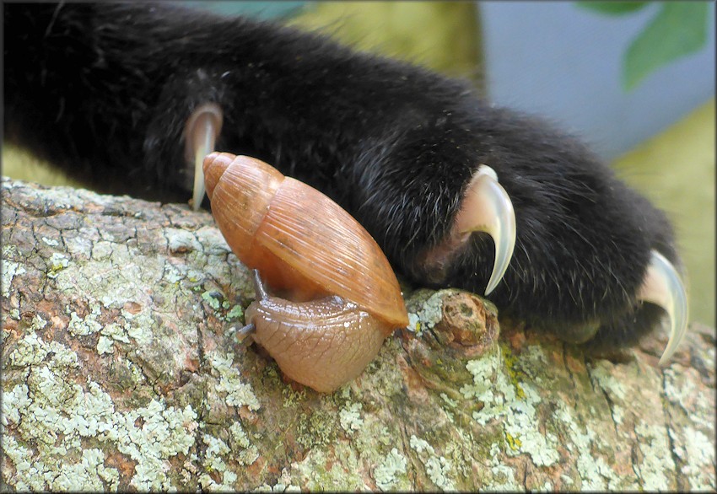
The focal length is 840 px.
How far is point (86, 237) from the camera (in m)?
0.141
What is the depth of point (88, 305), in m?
0.131
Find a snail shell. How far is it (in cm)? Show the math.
Location: (305, 271)
Opposite edges: (226, 153), (364, 365)
Apparent size = sqrt((364 - 226)^2 + (365 - 153)^2) = 253 px
Actual size ≈ 3.9 cm
Distance from the camera = focal length * actual size / apparent size = 840 * 3.9 / 253 = 12.9 cm
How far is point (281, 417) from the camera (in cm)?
13.1
